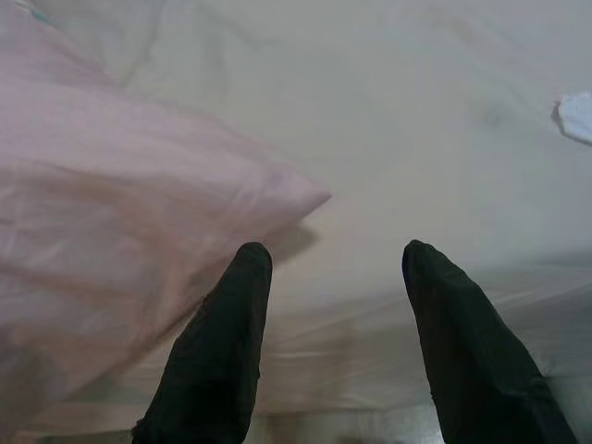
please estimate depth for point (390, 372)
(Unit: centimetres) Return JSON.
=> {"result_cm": 33.9}
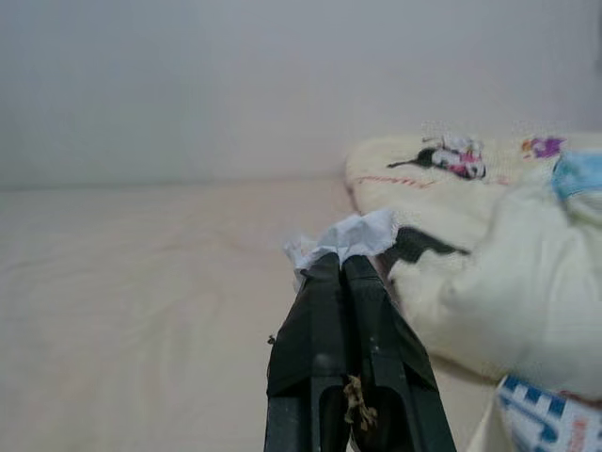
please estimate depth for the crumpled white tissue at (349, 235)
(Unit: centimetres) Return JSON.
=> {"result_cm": 11.0}
